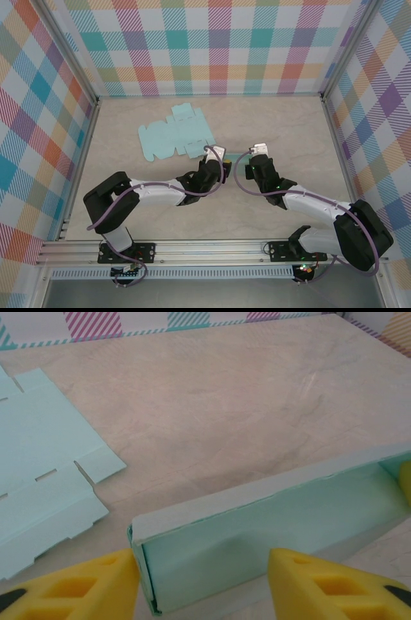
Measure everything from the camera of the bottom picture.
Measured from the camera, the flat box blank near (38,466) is two hundred fifty-two millimetres away.
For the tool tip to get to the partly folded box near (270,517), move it twenty-nine millimetres right, three millimetres up and twenty-two millimetres forward.
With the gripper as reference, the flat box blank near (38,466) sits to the left.
